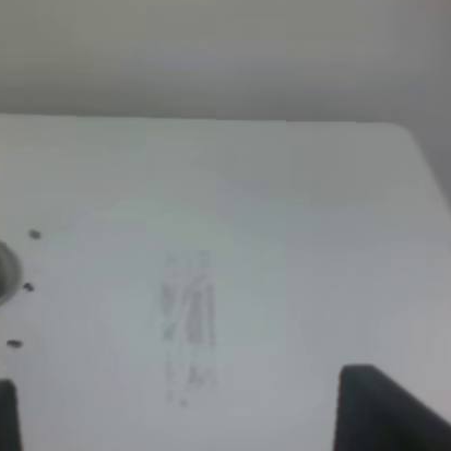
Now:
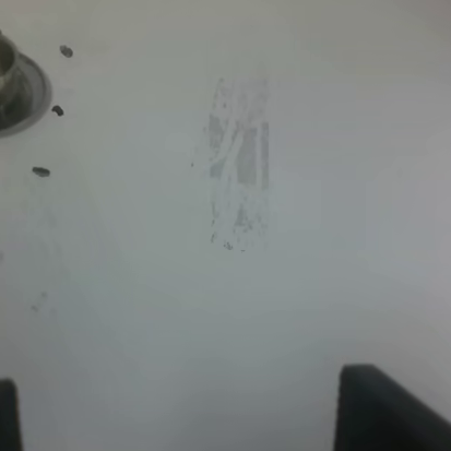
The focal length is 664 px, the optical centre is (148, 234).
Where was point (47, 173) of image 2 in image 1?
[20, 344]
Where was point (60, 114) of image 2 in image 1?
[31, 289]
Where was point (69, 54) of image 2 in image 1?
[37, 236]
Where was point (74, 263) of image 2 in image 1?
[45, 428]
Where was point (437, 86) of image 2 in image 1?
[354, 247]
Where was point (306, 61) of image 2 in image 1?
[241, 231]
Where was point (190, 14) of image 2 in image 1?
[141, 196]
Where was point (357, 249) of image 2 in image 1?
[296, 397]
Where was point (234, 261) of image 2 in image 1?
[188, 415]
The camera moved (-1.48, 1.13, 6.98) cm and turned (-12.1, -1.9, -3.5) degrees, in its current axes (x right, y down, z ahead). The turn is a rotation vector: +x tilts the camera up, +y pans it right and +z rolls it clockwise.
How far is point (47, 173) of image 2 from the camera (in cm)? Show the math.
In image 1: (20, 344)
Lens distortion: small
Without the rotation = (20, 344) rotated by (12.1, 1.9, 3.5) degrees = (42, 195)
Disparity in y = 195 - 173 = 22 px
Pixels from centre = 195 - 234 = -39 px
Depth = (focal length * move down - pixels from centre * move ahead) / disparity = (664 * 1.13 - (-39) * 6.98) / 22 = (750.32 - (-272.22)) / 22 = 1022.54 / 22 = 46.5 cm
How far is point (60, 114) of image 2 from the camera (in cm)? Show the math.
In image 1: (31, 289)
Lens distortion: small
Without the rotation = (31, 289) rotated by (12.1, 1.9, 3.5) degrees = (54, 142)
Disparity in y = 142 - 114 = 28 px
Pixels from centre = 142 - 234 = -92 px
Depth = (focal length * move down - pixels from centre * move ahead) / disparity = (664 * 1.13 - (-92) * 6.98) / 28 = (750.32 - (-642.16)) / 28 = 1392.48 / 28 = 49.7 cm
